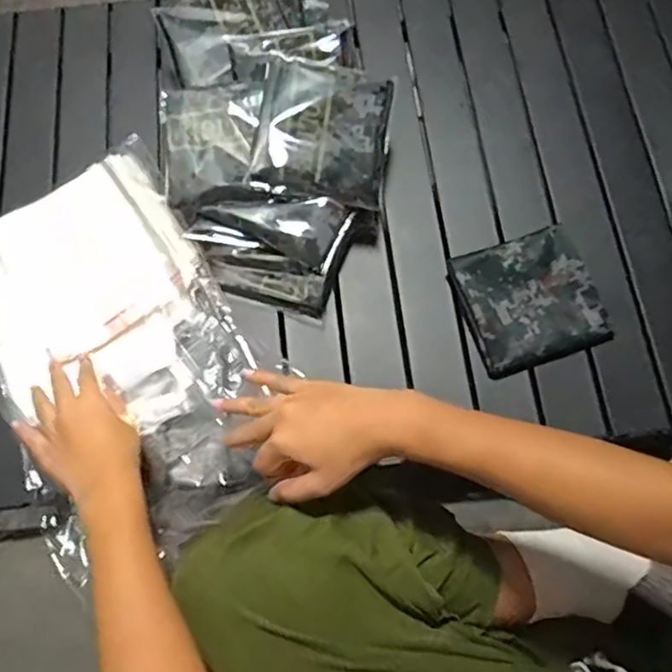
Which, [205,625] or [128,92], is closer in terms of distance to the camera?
[205,625]

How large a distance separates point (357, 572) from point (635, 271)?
0.408 m

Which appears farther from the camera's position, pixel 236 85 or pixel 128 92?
pixel 128 92

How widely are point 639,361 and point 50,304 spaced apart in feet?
1.864

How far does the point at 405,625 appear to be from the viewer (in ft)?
1.451

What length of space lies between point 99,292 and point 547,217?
457mm

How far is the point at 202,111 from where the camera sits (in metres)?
0.593

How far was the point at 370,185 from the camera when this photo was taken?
57.2 cm

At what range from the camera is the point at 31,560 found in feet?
1.820

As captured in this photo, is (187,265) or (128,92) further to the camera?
(128,92)

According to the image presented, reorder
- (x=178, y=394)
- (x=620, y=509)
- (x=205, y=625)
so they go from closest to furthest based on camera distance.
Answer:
1. (x=620, y=509)
2. (x=205, y=625)
3. (x=178, y=394)

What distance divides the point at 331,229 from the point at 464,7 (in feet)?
1.215

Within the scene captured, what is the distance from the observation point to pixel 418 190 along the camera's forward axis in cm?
63.6

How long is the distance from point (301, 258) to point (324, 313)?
59 millimetres

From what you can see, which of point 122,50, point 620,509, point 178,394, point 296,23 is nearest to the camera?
point 620,509

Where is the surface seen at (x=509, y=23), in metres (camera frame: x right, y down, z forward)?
(0.209, -0.376, 0.726)

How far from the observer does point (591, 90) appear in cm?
68.1

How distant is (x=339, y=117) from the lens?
1.916 feet

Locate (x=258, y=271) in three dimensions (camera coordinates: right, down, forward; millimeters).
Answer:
(-78, -64, 592)

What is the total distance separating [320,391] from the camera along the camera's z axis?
45.1 centimetres

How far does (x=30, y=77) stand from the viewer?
0.692m

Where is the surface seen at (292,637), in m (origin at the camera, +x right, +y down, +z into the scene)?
(-0.031, 0.211, 0.412)

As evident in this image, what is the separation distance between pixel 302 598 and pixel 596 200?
0.491 meters
